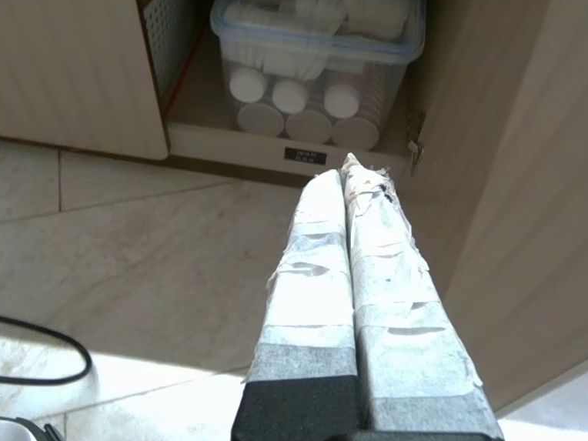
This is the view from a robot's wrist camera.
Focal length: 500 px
How far back from the spot at pixel (550, 302) is the spot at pixel (281, 69) along the optical axis? Round it. Tell me briefly. -> Something like 37 centimeters.
which of the spot at pixel (500, 172) and the spot at pixel (124, 287) does the camera see from farther away
Tell me briefly. -> The spot at pixel (124, 287).
Compute the depth of the spot at pixel (138, 88) in camera coordinates. Round it. Answer in a sentence. -> It's roughly 74 centimeters from the lens.
How far back from the lens is the spot at pixel (75, 315)? Round it. Answer in a sentence. -> The depth is 76 centimeters.
Would you say the spot at pixel (54, 125) lies more than 42 centimeters from where the camera is? -> yes
Calculate the distance from the spot at pixel (138, 88) to the spot at pixel (75, 315). Round it. Tell me briefly. -> Roughly 36 centimeters.
